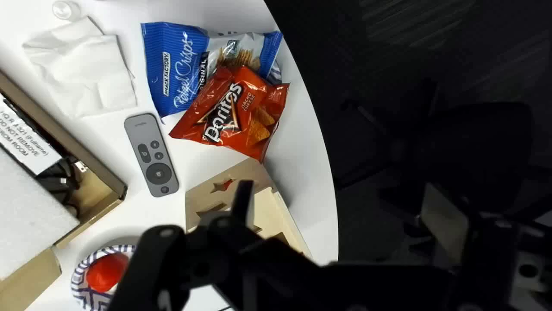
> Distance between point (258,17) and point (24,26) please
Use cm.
Approximately 30.0 centimetres
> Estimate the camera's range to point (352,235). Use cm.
Approximately 168.0 centimetres
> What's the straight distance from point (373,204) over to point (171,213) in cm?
Approximately 127.9 centimetres
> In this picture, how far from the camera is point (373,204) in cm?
Approximately 162.5 centimetres
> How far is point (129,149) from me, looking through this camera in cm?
Approximately 48.8 centimetres
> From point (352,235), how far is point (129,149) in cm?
Approximately 141.3 centimetres
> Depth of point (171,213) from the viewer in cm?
Approximately 54.8 centimetres
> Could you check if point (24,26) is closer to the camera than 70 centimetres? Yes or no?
Yes
